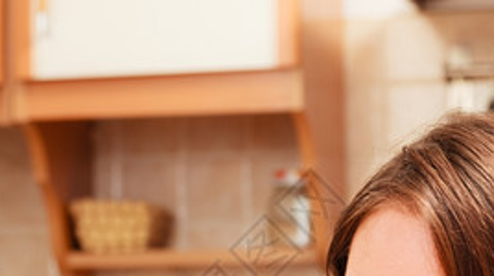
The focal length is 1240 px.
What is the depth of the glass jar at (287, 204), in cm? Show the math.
Opposite edges: (288, 169), (290, 247)
True size ≈ 14.3 cm
Size in pixels = sqrt((290 - 288)^2 + (247 - 169)^2) = 78 px
Depth = focal length * true size / size in pixels = 1240 * 14.3 / 78 = 227.3 cm
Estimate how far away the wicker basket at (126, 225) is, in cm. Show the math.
Opposite edges: (72, 224), (171, 224)
True size ≈ 18.3 cm
Size in pixels = 171 - 72 = 99 px
Depth = focal length * true size / size in pixels = 1240 * 18.3 / 99 = 229.2 cm
